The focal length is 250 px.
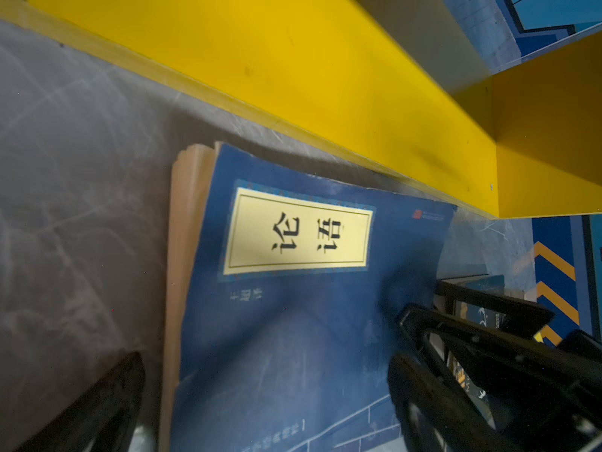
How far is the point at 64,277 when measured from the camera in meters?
0.078

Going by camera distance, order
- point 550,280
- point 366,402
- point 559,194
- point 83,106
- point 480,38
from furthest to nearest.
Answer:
point 550,280, point 480,38, point 559,194, point 366,402, point 83,106

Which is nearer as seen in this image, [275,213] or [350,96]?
[275,213]

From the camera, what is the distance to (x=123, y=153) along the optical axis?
0.091 metres

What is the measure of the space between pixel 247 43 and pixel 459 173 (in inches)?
10.55

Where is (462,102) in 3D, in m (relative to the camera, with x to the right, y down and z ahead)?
(0.181, -0.132, 0.316)

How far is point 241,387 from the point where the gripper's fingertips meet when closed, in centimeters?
1.9

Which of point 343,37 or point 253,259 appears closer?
point 253,259

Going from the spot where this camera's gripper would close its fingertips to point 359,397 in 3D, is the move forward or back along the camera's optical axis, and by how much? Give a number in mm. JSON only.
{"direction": "forward", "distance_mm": 62}

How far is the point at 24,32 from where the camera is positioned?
2.83 inches

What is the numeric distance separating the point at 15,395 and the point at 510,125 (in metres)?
0.522

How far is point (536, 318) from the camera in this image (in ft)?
0.613

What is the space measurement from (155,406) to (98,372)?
2.6cm

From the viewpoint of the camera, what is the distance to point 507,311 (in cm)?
19.2

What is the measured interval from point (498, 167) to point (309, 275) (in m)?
0.396

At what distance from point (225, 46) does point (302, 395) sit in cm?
15.7

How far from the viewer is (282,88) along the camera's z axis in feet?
0.433

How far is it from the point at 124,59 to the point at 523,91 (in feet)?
1.558

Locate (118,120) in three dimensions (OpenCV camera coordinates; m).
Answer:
(-0.072, -0.039, 0.090)

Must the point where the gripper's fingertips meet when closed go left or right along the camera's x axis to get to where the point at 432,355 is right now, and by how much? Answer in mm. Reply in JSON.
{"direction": "right", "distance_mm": 81}

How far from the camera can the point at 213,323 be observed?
91mm

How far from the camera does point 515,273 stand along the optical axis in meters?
0.491

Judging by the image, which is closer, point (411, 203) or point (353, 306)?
point (353, 306)

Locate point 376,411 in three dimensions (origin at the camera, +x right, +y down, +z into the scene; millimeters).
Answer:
(47, 111, 172)

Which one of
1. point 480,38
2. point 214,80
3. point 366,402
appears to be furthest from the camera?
point 480,38

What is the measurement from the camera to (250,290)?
10.1 centimetres

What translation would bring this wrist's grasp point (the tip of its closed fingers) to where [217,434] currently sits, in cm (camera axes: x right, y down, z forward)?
(-2.0, 2.7, 0.3)
